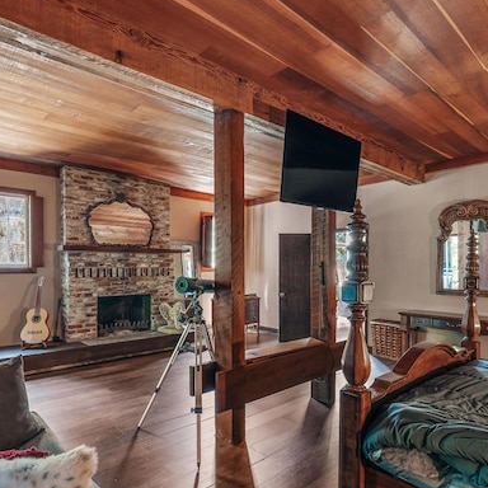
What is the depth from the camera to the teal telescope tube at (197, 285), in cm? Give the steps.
Edge pixels: (174, 284), (214, 289)
Actual span across the line of sight ~ 28.0 cm
Span in the image = sqrt((214 - 174)**2 + (289 - 284)**2) = 40 px
Focal length ~ 370 px
Depth = focal length * actual span / span in the image = 370 * 28.0 / 40 = 259.0 cm
